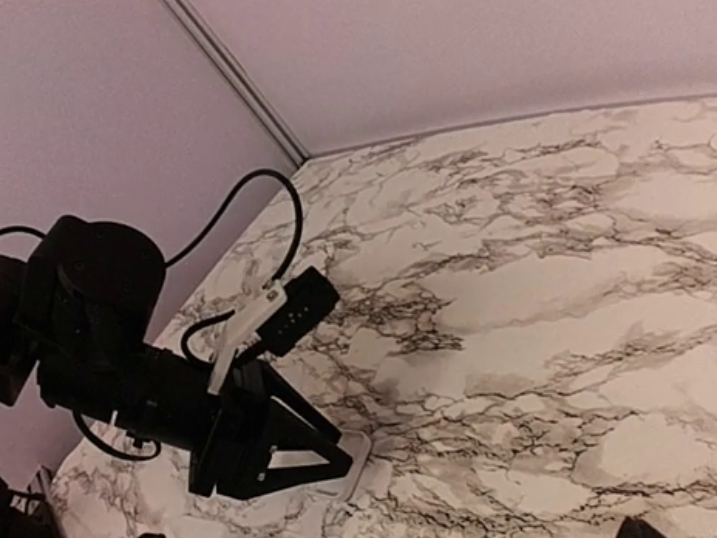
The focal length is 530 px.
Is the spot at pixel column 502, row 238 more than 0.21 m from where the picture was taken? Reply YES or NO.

YES

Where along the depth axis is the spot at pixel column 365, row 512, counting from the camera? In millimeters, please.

337

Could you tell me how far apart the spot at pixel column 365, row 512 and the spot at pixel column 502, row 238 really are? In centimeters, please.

26.1

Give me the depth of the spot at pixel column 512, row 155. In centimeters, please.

55.3

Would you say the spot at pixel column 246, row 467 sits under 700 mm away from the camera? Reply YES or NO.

YES

